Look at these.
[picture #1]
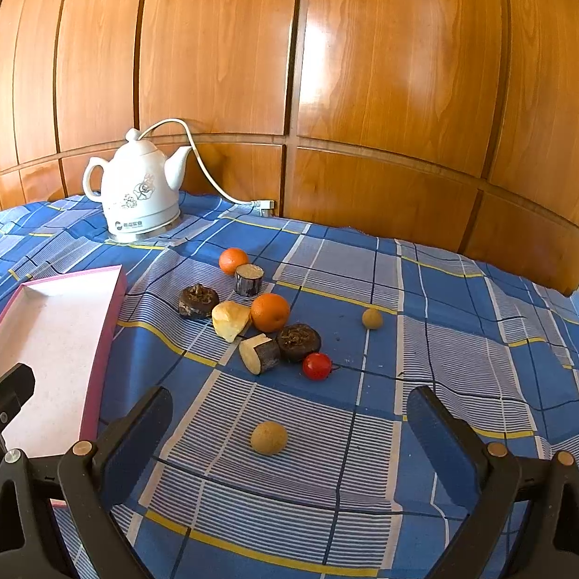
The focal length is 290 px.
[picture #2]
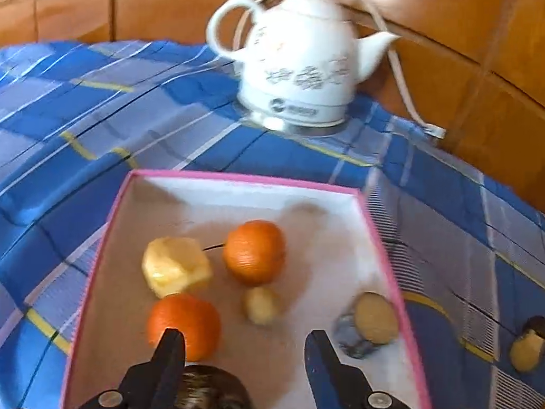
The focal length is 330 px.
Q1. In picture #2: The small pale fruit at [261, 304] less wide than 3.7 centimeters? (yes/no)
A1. yes

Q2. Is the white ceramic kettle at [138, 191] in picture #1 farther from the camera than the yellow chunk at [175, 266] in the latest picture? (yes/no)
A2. yes

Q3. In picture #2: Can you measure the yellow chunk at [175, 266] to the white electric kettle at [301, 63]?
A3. about 26.9 centimeters

